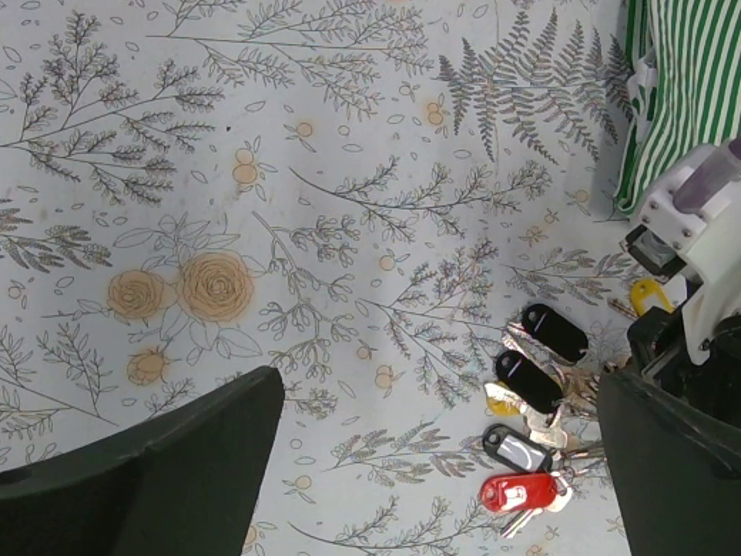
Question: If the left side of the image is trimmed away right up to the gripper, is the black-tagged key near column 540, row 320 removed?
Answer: No.

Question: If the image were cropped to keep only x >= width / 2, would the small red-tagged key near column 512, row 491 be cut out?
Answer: No.

